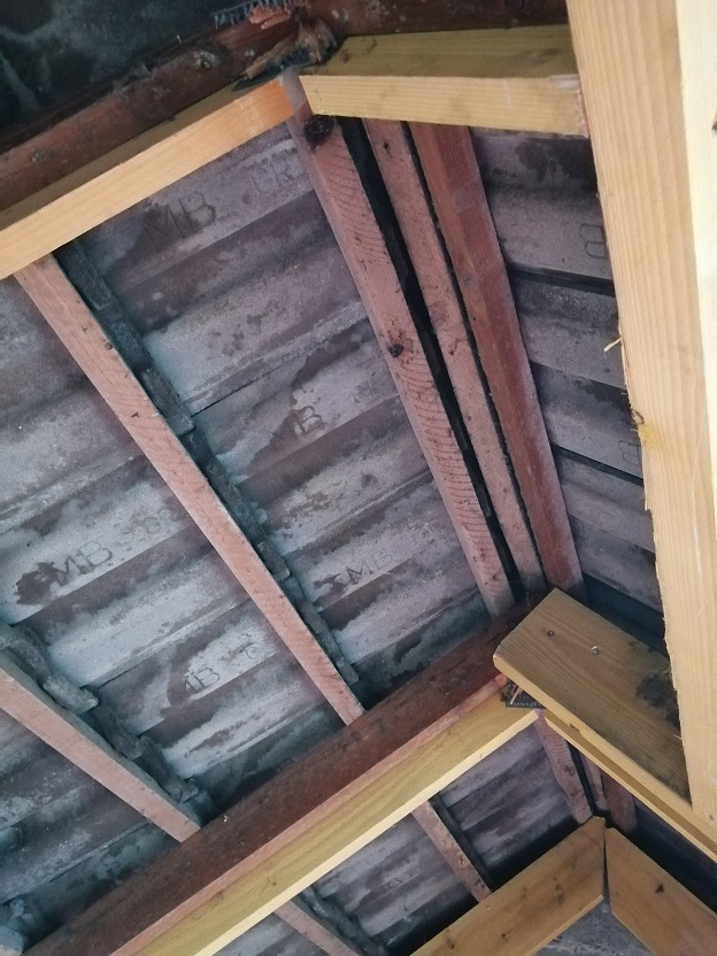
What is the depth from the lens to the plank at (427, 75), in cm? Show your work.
Edges: (300, 80), (579, 80)
Physical size across the view ≈ 21.0 cm
Size in pixels = 579 - 300 = 279 px
Focal length ≈ 720 px
Depth = focal length · physical size / size in pixels = 720 · 21.0 / 279 = 54.2 cm
